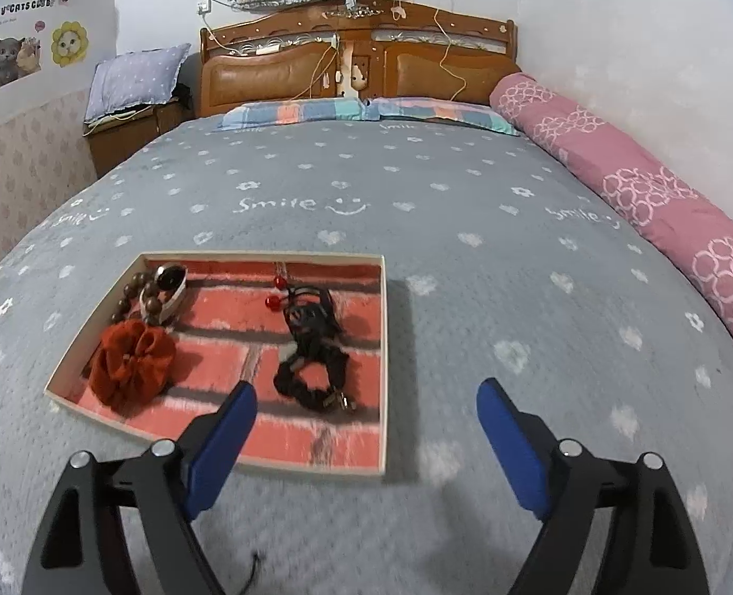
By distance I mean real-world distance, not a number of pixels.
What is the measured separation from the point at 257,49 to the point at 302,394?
1869mm

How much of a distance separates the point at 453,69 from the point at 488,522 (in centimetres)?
178.8

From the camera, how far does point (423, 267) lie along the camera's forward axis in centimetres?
40.4

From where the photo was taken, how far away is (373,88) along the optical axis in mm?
1412

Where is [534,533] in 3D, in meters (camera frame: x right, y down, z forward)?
(0.121, 0.170, 0.163)

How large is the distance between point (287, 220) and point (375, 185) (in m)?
0.212

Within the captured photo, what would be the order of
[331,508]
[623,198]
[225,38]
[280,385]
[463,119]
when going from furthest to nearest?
[225,38] → [463,119] → [623,198] → [280,385] → [331,508]

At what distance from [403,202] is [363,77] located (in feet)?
4.135

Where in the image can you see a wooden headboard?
(359, 60)

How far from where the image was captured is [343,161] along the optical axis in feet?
2.426

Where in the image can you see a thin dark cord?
(253, 574)

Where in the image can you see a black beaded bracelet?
(314, 382)

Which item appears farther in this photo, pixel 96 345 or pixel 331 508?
pixel 96 345

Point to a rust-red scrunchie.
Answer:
[131, 363]

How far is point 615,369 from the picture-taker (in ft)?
0.878

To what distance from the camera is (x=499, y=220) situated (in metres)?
0.514

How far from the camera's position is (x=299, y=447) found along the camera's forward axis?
0.735 feet

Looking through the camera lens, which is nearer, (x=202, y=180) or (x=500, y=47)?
(x=202, y=180)

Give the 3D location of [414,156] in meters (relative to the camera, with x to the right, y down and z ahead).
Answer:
(0.126, -0.369, 0.791)

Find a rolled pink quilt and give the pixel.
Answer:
(644,184)

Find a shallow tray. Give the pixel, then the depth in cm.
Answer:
(384,358), 25.3 cm

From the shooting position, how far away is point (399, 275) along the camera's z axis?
39.1cm

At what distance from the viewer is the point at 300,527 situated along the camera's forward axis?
0.177 m
